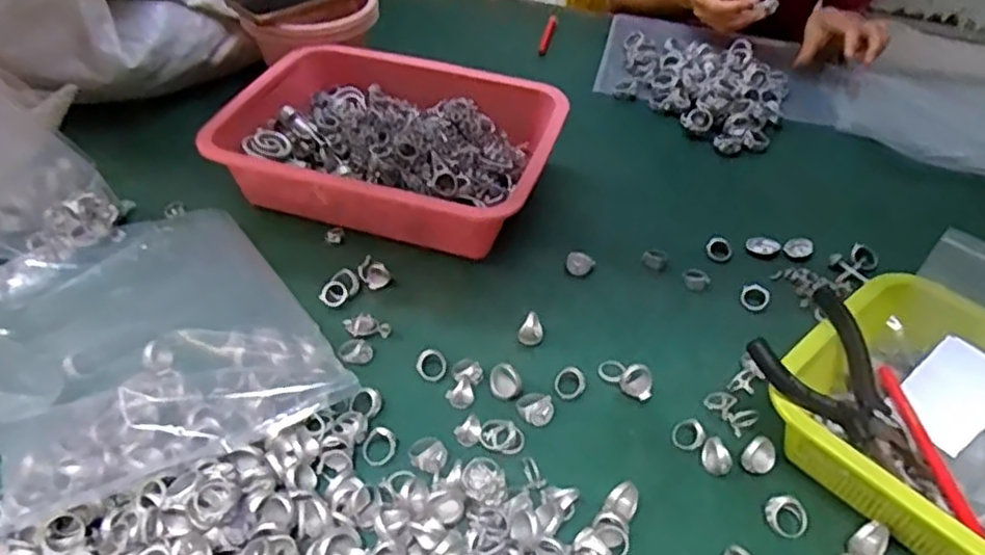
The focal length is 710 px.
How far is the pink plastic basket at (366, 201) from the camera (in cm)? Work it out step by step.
Opposite edges: (228, 103), (540, 179)
Actual size ≈ 31.4 cm
Apparent size = √((540 − 228)² + (179 − 103)²) = 321 px
Distance from the camera = focal length × actual size ÷ apparent size = 710 × 31.4 ÷ 321 = 69.5 cm
